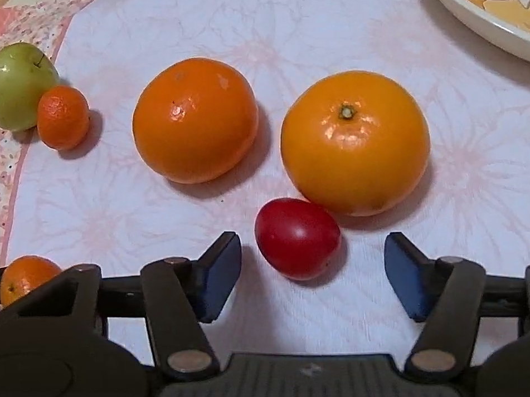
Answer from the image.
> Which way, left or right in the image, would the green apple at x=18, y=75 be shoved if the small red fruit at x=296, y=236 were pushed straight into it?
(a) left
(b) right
a
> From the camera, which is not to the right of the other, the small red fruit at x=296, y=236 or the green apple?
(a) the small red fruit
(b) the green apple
b
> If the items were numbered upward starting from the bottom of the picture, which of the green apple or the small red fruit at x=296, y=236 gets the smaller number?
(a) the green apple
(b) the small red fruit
b
